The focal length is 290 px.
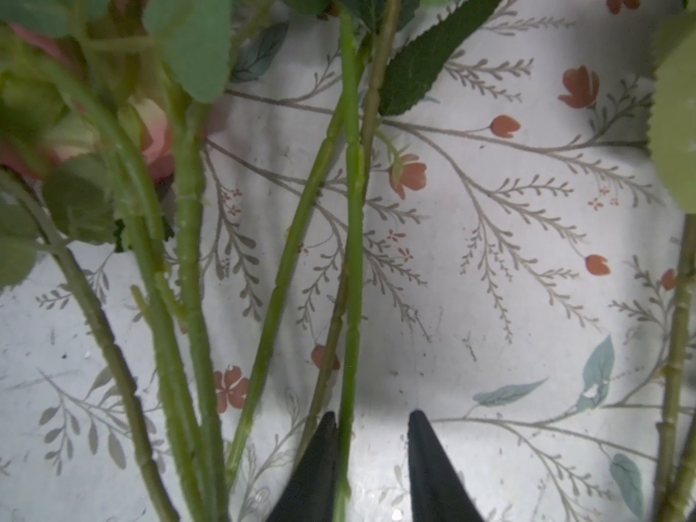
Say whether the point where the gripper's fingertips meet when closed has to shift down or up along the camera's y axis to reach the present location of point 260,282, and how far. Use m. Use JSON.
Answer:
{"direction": "up", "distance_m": 0.043}

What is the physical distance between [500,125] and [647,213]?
0.214 feet

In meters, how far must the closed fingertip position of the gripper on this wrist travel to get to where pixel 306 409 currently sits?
0.033

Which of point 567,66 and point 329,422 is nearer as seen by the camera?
point 329,422

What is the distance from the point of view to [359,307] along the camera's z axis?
4.32 inches

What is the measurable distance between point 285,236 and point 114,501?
0.119m

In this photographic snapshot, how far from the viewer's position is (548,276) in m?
0.107

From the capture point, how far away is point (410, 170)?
0.114 meters

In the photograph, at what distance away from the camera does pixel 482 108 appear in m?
0.111

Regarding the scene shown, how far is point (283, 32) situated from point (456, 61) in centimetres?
7.0

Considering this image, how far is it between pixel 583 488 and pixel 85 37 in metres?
0.207

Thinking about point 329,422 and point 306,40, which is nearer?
point 329,422

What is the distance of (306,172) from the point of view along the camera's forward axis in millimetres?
118

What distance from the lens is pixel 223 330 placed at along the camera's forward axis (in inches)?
4.74

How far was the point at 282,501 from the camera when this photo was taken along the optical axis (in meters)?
0.063

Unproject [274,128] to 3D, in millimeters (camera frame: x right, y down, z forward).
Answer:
(-29, -49, 120)

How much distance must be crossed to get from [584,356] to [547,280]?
3.1 centimetres

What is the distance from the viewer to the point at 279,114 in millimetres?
119

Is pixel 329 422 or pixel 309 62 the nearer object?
pixel 329 422

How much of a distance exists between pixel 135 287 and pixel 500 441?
154mm

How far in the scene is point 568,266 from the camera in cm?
10.7

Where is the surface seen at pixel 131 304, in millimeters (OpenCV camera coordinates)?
(-86, 16, 124)

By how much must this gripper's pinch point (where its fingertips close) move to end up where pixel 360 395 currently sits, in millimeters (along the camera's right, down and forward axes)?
(-2, -2, 21)

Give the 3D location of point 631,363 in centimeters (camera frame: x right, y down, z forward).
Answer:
(10.9, 3.7, 10.3)

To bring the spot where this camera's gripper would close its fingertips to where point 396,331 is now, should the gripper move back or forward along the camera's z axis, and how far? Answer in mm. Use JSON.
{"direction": "forward", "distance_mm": 20}
